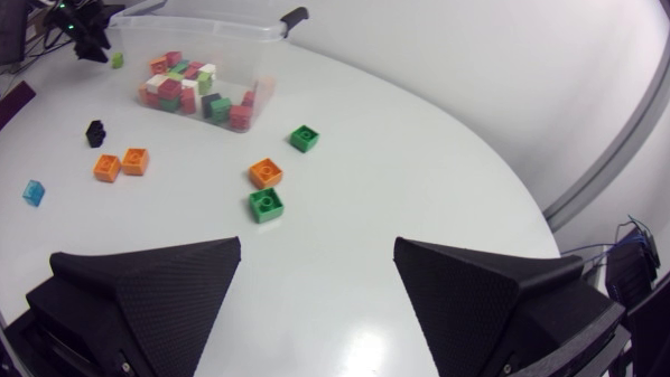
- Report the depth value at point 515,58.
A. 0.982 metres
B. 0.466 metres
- B
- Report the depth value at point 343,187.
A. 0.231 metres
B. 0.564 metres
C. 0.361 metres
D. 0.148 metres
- C
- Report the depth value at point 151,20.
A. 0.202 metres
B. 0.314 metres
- A
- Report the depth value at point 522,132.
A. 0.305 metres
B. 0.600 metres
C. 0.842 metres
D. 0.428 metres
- B
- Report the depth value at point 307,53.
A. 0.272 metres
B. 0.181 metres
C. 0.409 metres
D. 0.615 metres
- D
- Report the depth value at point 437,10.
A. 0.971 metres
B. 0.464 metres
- B
